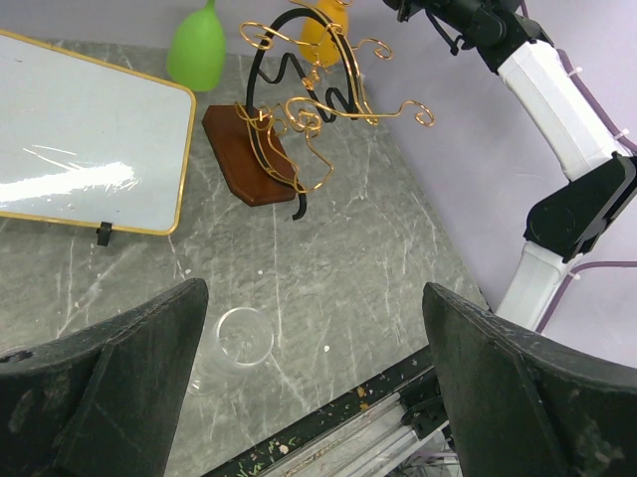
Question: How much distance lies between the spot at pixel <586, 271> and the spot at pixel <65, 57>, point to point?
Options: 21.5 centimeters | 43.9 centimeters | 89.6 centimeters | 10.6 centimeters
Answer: 89.6 centimeters

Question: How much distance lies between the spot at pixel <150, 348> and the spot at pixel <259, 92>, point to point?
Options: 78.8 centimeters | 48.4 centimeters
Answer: 78.8 centimeters

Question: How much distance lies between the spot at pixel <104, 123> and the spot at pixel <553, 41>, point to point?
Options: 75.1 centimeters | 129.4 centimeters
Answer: 75.1 centimeters

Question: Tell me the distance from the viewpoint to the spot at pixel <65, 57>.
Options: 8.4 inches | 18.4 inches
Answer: 18.4 inches

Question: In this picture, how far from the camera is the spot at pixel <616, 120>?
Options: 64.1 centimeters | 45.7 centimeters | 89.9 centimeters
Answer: 64.1 centimeters

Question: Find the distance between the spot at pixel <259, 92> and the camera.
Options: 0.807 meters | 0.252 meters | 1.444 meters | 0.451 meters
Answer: 0.807 meters

